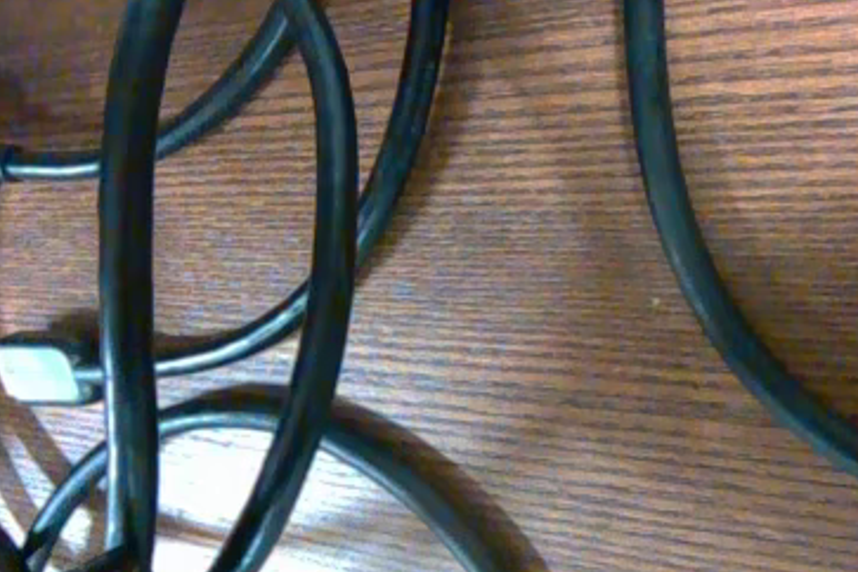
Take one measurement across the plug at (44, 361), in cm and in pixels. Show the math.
True span ≈ 1.4 cm
Edges: (44, 336), (44, 403)
Span in the image = 403 - 336 = 67 px
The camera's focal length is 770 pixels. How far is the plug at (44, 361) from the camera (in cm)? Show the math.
Distance = focal length · true span / span in the image = 770 · 1.4 / 67 = 16.1 cm
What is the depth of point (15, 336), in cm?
16.6
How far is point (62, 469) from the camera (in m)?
0.166
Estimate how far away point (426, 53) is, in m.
0.120
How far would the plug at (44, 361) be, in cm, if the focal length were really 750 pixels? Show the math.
Distance = focal length · true span / span in the image = 750 · 1.4 / 67 = 15.7 cm
